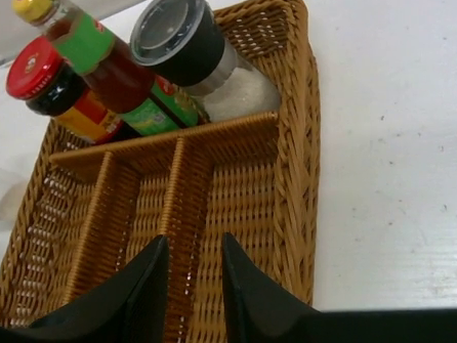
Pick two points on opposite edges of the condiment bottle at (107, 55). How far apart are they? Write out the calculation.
Physical size ~ 4.1 cm
Edges: (86, 81), (121, 40)
Size in pixels = sqrt((121 - 86)**2 + (81 - 40)**2) = 54 px
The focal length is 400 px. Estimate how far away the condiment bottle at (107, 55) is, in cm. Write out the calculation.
Distance = focal length * physical size / size in pixels = 400 * 4.1 / 54 = 30.4 cm
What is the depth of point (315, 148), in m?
0.32
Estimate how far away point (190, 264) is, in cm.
32.4
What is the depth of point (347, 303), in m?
0.27
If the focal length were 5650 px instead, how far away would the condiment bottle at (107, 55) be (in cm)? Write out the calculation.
Distance = focal length * physical size / size in pixels = 5650 * 4.1 / 54 = 429.0 cm
